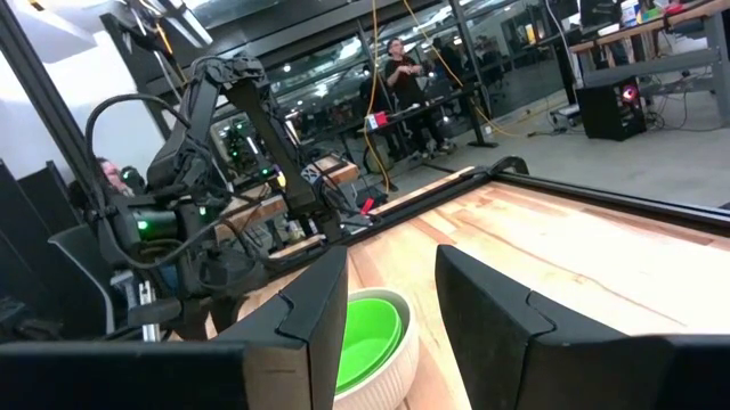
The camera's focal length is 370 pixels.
> In image space from the wrist cam, does the gripper go up or down toward the green bowl at column 373, row 326?
down
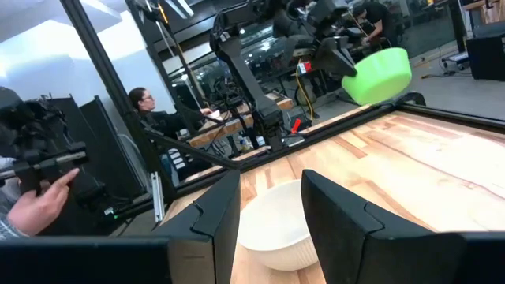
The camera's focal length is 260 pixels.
> In image space from the wrist cam, does the gripper go up or down toward the off-white bowl at column 274, row 235?
down
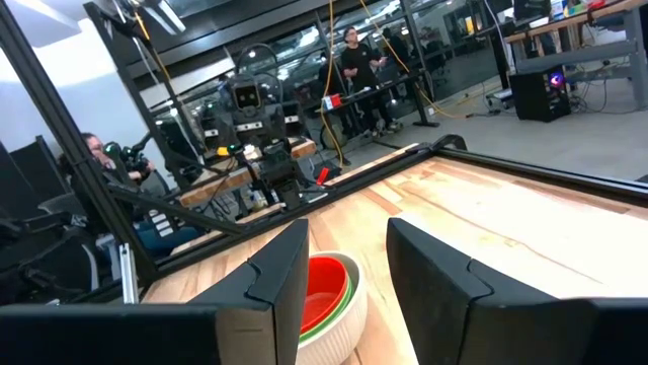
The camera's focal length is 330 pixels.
> In image space from the wrist cam, does the gripper go up or down toward the red bowl at column 327, row 272?
down
